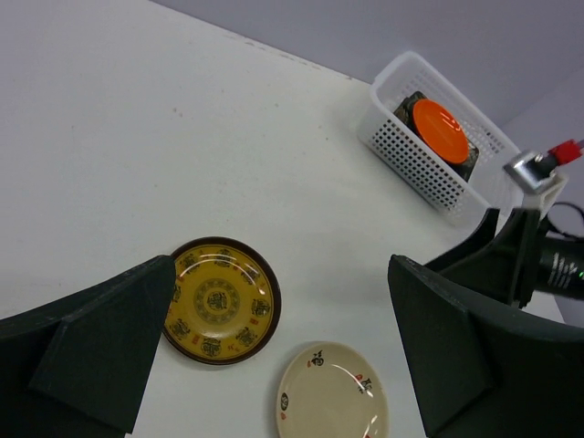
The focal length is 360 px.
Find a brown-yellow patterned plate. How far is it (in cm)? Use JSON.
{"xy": [224, 310], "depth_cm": 41.2}
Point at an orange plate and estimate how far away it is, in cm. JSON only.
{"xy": [439, 128], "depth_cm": 68.8}
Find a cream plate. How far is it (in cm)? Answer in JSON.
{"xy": [331, 396], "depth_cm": 42.3}
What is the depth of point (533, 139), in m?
0.898
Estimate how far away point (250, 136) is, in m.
0.557
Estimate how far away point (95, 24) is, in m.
0.519
